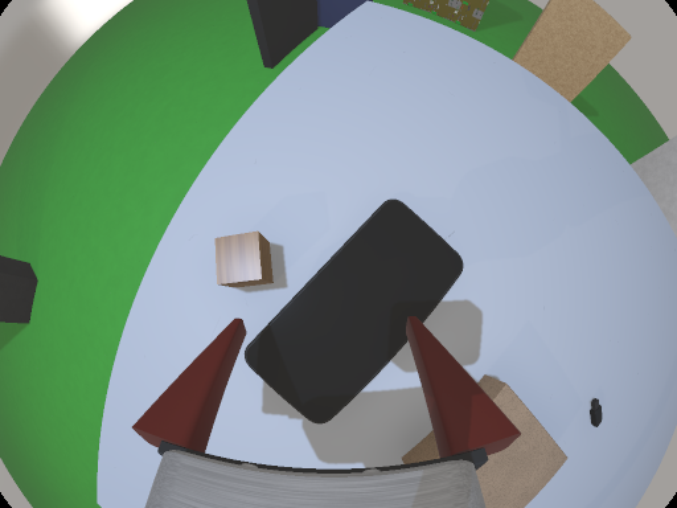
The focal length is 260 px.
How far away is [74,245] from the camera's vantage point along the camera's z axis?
81.5cm

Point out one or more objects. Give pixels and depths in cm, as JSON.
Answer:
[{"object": "box", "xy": [512, 459], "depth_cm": 11.6}, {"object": "phone", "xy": [355, 312], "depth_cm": 15.9}, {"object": "cube", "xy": [243, 259], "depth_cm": 14.4}]

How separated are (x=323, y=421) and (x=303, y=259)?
0.111 meters

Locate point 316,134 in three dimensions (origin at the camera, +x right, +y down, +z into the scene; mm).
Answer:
(-18, -97, 194)

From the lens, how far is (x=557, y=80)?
2.555ft

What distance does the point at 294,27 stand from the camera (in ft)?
2.959

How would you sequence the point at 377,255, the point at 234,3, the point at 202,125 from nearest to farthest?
the point at 377,255 < the point at 202,125 < the point at 234,3

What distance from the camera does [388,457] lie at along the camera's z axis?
5.75 inches

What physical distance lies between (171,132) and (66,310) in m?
1.044

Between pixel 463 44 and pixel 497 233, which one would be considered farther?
pixel 463 44

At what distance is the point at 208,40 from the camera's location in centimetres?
107.7

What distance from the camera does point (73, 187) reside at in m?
0.879

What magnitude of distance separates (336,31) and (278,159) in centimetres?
20.1

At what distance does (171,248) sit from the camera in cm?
17.4

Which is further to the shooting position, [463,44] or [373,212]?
[463,44]

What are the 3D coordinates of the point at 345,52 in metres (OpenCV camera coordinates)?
(0.008, -0.216, 0.217)

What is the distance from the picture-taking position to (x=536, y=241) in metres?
0.180

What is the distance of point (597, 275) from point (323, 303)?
0.935ft
